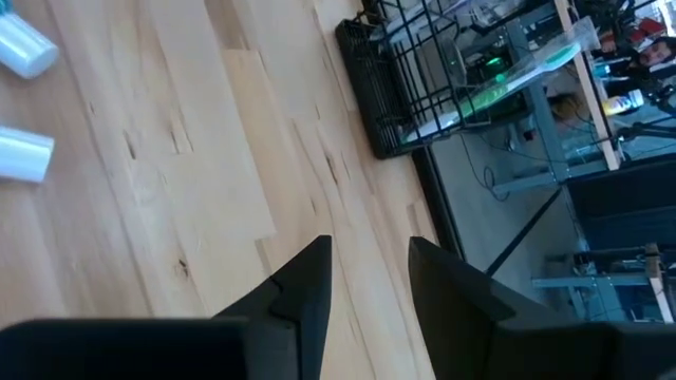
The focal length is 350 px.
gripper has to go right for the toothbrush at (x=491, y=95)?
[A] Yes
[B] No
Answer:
A
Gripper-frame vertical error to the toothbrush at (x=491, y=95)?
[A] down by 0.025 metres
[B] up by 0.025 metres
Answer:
B
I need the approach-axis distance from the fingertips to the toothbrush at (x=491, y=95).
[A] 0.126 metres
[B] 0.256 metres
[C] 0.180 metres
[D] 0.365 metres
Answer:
B
